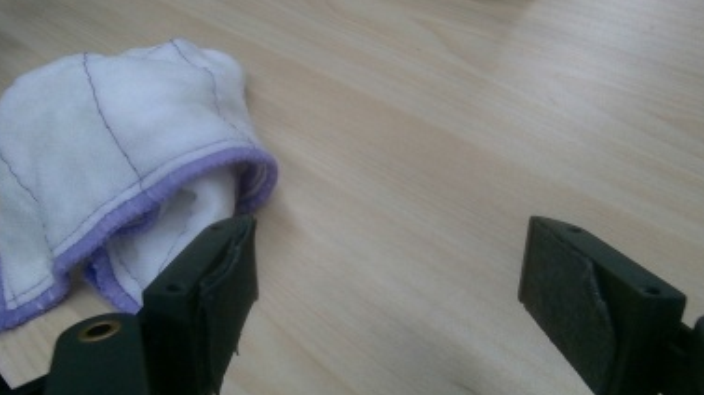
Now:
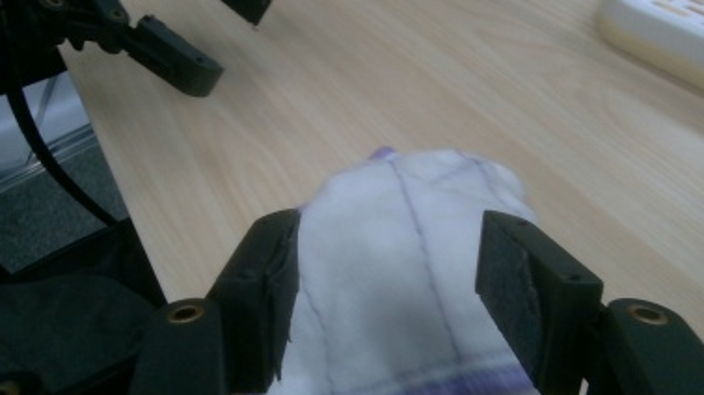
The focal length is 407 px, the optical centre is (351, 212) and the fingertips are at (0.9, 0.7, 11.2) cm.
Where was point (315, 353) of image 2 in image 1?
[38, 227]
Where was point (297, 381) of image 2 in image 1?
[35, 264]
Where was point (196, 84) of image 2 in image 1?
out of view
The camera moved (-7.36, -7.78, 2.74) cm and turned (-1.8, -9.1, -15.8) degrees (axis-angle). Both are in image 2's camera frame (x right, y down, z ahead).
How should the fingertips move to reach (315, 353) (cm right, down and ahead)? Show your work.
Same point in image 1: (38, 227)
Lens distortion: small
With the camera's turn undone = (38, 227) rotated by (1.8, 9.1, 15.8) degrees = (138, 144)
Parallax in y = 144 - 353 = -209 px
Pixels from centre = 144 - 212 = -68 px
Depth = (focal length * move down - pixels from centre * move ahead) / parallax = (407 * (-7.78) - (-68) * 2.74) / (-209) = (-3166.46 - (-186.32)) / (-209) = -2980.14 / (-209) = 14.3 cm
Right of the camera = (x - centre x) * depth / focal length = (315 - 351) * 14.3 / 407 = -1.3 cm
Down from the camera = (y - centre y) * depth / focal length = (353 - 212) * 14.3 / 407 = 5.0 cm
Offset = (right, down, depth) - fingertips = (-1.3, 5.0, 14.3) - (0.9, 0.7, 11.2) = (-2.2, 4.3, 3.1) cm
Would closing now pinch that exact spot? no
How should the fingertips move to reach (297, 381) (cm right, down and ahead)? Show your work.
Same point in image 1: (35, 264)
Lens distortion: small
With the camera's turn undone = (35, 264) rotated by (1.8, 9.1, 15.8) degrees = (127, 176)
Parallax in y = 176 - 381 = -205 px
Pixels from centre = 176 - 212 = -36 px
Depth = (focal length * move down - pixels from centre * move ahead) / parallax = (407 * (-7.78) - (-36) * 2.74) / (-205) = (-3166.46 - (-98.64)) / (-205) = -3067.82 / (-205) = 15.0 cm
Right of the camera = (x - centre x) * depth / focal length = (297 - 351) * 15.0 / 407 = -2.0 cm
Down from the camera = (y - centre y) * depth / focal length = (381 - 212) * 15.0 / 407 = 6.2 cm
Offset = (right, down, depth) - fingertips = (-2.0, 6.2, 15.0) - (0.9, 0.7, 11.2) = (-2.9, 5.5, 3.8) cm
Would closing now pinch that exact spot? no
